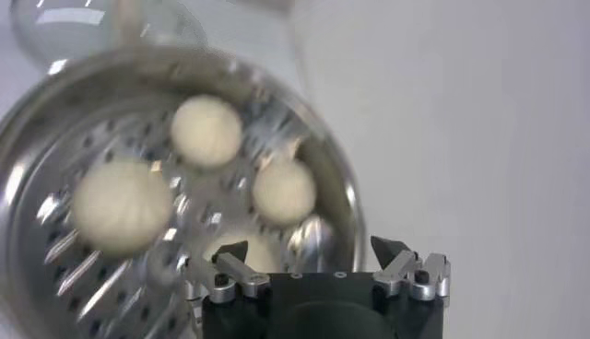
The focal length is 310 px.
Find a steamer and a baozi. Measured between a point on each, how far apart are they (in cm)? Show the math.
Steamer: pixel (55, 277), depth: about 22.1 cm
Baozi: pixel (123, 204), depth: about 22.8 cm
Gap in the image plane: about 7.0 cm
Depth gap = 22.8 - 22.1 = 0.7 cm
Total distance = sqrt(gap in the image plane^2 + depth gap^2) = sqrt(7.0^2 + 0.7^2) = 7.0 cm
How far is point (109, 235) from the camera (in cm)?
22.9
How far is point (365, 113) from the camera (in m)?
0.588
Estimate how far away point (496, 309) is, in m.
0.394
